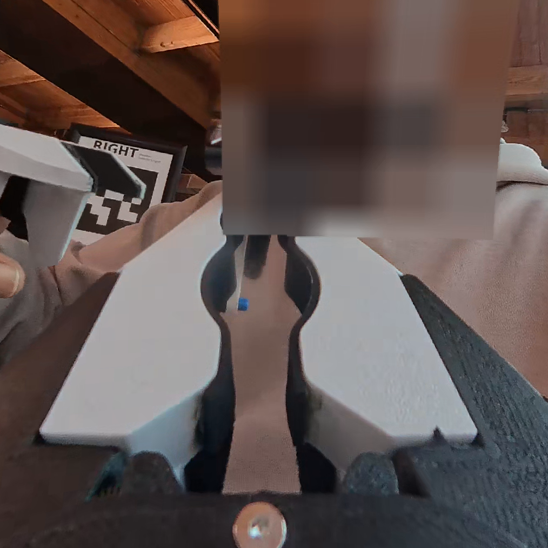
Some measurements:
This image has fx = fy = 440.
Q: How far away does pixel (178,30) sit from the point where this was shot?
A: 4015 millimetres or so.
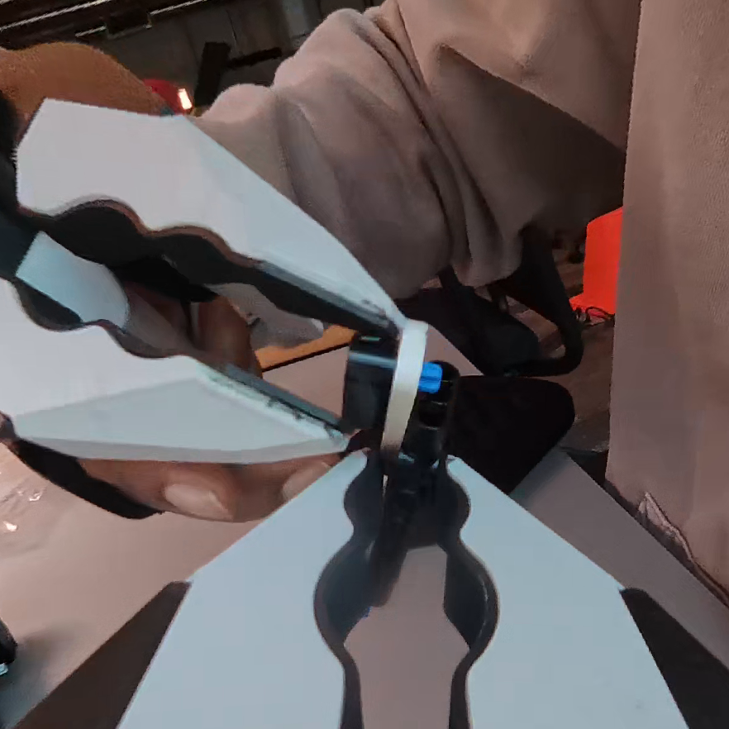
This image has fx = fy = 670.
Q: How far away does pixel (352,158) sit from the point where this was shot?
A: 333 millimetres or so.
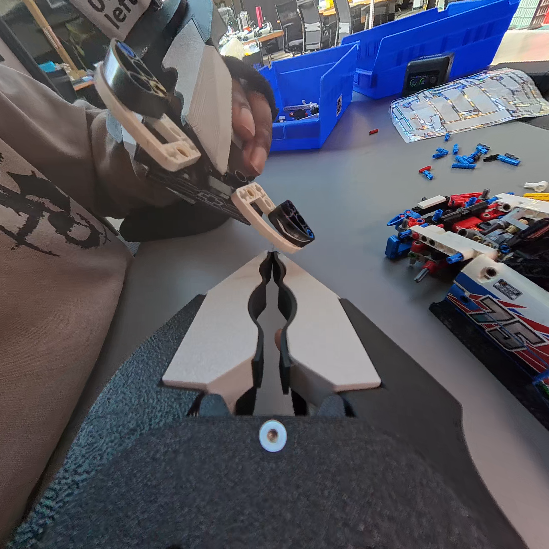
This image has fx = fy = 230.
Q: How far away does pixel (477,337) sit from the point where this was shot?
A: 154 millimetres or so.
